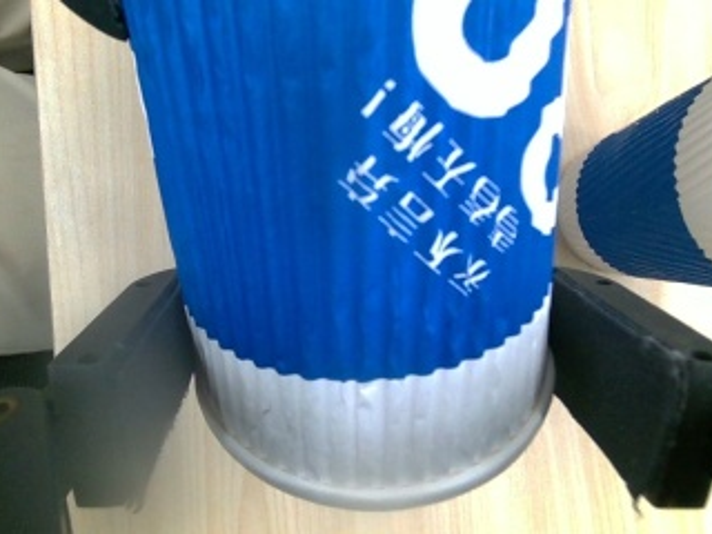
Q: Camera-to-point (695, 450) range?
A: approx. 0.071m
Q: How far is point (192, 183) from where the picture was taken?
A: approx. 0.059m
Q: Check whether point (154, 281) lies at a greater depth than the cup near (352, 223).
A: yes
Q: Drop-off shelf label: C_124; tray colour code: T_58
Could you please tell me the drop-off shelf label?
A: The drop-off shelf label is C_124.
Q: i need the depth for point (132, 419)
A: approx. 0.067m
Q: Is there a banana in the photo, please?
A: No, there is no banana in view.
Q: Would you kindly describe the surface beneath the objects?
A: It is a light-coloured surface with a wood grain.
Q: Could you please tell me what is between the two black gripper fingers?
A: A blue and white ribbed cup
